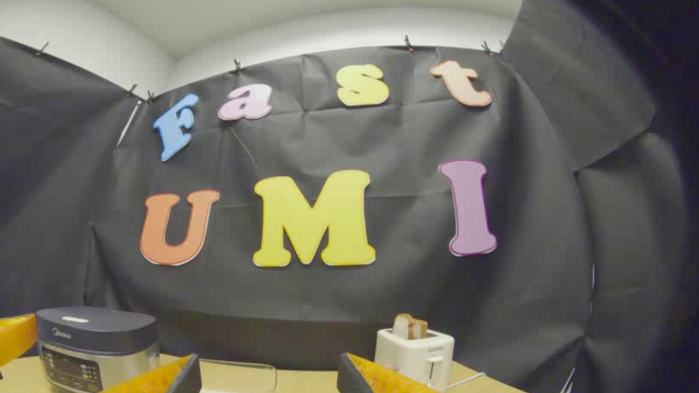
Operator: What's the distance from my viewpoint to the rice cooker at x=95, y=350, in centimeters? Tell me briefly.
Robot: The rice cooker at x=95, y=350 is at a depth of 20.8 cm.
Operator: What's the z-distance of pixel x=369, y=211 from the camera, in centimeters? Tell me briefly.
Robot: The distance from the camera to pixel x=369, y=211 is 76.7 cm.
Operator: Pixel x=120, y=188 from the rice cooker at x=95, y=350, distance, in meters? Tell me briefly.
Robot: The 3D distance between pixel x=120, y=188 and the rice cooker at x=95, y=350 comes to 0.954 m.
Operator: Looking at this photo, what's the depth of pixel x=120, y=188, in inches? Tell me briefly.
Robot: In this image, the depth of pixel x=120, y=188 is roughly 35.1 in.
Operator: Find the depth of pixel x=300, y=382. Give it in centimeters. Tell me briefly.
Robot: Pixel x=300, y=382 sits 54.9 cm from the camera.
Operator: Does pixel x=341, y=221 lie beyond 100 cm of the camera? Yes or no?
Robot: No
